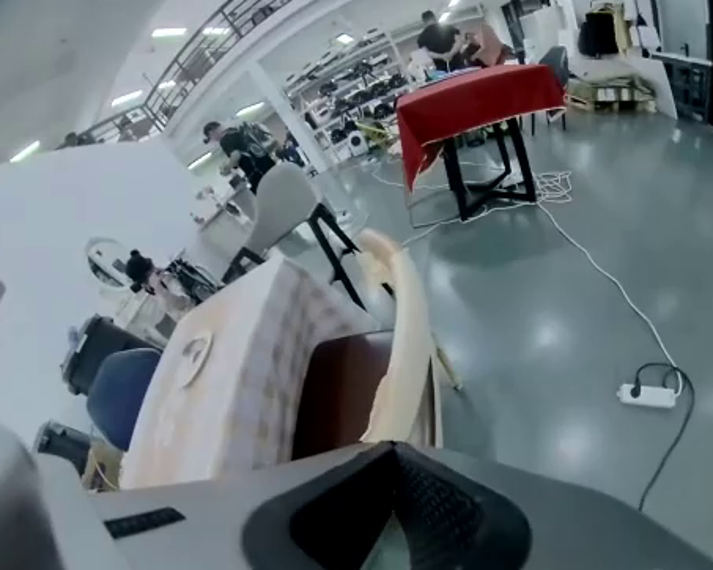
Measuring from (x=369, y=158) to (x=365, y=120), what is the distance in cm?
101.0

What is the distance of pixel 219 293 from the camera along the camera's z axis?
694 mm

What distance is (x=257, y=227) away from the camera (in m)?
1.116

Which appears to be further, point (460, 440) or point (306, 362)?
point (460, 440)

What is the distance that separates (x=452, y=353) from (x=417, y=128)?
0.968 metres

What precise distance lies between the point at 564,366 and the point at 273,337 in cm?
88.2

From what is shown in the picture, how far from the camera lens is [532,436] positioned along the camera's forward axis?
504 millimetres

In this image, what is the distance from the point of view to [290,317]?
20.08 inches

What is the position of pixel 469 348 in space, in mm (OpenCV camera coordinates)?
(436, 239, 825)

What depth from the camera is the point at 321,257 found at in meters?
0.984

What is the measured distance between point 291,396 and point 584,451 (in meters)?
0.823

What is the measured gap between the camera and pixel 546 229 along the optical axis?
1008 millimetres

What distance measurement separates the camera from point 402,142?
1012mm

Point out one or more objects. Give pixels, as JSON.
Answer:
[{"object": "backrest", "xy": [405, 337]}, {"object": "power strip", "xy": [650, 391]}, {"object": "red-clothed table", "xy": [474, 101]}]

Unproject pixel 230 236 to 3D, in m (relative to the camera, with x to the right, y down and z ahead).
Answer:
(-1.586, -0.634, 2.941)

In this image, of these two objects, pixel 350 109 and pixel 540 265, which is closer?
pixel 540 265

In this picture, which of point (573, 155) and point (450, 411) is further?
point (573, 155)

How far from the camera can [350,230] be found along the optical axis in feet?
6.812
